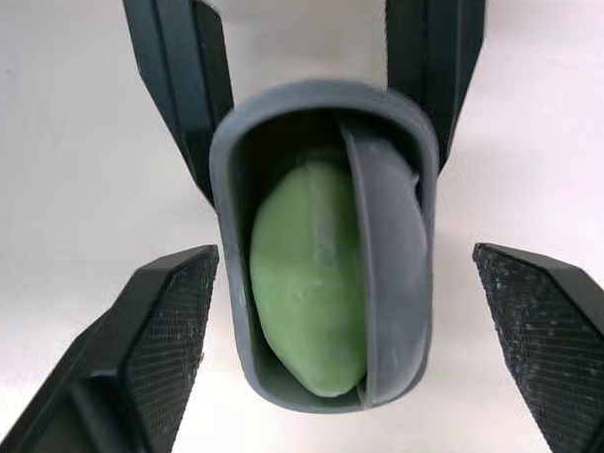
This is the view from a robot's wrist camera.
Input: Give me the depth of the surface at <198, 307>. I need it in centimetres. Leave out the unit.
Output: 8.8
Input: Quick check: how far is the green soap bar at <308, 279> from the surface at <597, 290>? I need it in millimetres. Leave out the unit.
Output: 52
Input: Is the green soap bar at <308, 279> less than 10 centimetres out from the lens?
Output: yes
